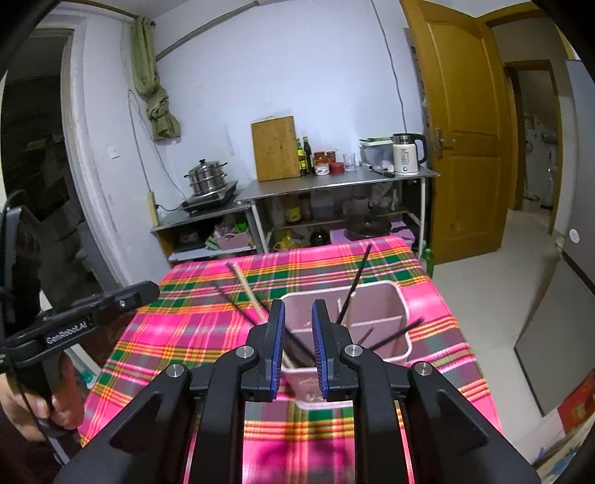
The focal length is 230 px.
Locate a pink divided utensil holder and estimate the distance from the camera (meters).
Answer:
(400, 298), 0.244 meters

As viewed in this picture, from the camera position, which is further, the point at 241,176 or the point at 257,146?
the point at 241,176

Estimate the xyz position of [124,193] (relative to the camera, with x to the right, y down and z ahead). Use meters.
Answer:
(-1.055, -0.347, 1.085)

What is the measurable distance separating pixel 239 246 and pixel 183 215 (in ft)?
1.477

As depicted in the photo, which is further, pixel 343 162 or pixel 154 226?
pixel 343 162

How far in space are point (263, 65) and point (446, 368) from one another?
1844mm

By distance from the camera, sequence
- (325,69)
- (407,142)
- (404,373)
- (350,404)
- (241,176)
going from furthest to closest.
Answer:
(241,176) → (325,69) → (407,142) → (350,404) → (404,373)

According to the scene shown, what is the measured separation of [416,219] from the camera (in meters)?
1.365

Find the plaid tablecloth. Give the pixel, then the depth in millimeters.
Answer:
(208, 320), 467 millimeters

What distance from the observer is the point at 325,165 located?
1.449m

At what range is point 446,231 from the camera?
4.464 ft

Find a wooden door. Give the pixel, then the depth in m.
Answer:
(465,130), 1.019 m

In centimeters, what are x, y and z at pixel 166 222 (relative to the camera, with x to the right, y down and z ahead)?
(-88.4, -18.9, 136.7)

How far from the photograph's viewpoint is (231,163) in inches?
63.03

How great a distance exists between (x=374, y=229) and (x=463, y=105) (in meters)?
1.069

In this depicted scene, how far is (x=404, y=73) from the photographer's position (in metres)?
1.165

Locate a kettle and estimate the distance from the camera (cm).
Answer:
(405,155), 107.6 cm

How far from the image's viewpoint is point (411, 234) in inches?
52.85

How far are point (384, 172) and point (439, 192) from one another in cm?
42.0

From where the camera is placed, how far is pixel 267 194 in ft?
4.161

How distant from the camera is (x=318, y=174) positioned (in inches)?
57.35
